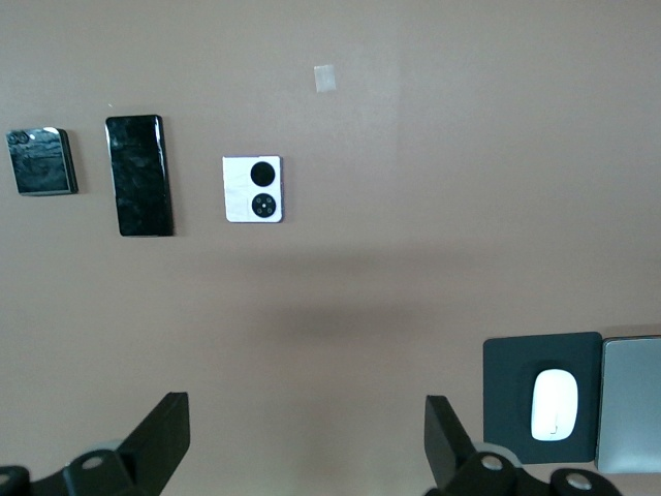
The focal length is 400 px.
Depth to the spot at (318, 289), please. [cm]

55.0

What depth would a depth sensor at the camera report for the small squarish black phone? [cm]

52.2

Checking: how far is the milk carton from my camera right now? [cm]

not in the image

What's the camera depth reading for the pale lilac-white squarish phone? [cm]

51.8

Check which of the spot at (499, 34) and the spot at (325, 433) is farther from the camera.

spot at (325, 433)

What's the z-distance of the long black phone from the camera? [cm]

52.5

